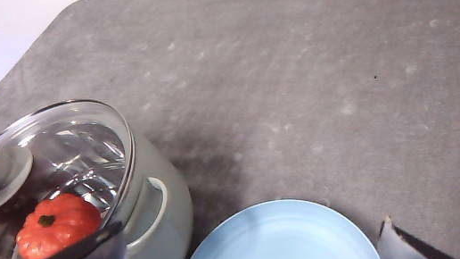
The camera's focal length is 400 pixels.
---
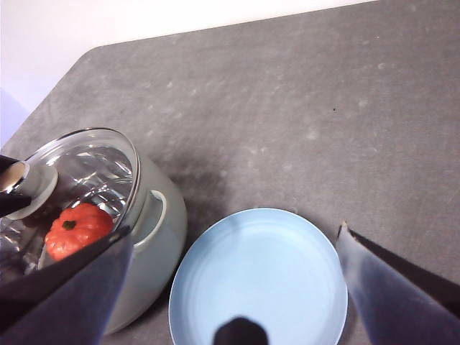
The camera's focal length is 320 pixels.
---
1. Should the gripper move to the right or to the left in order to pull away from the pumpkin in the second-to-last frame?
Right.
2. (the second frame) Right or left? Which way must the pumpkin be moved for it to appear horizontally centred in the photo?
Right.
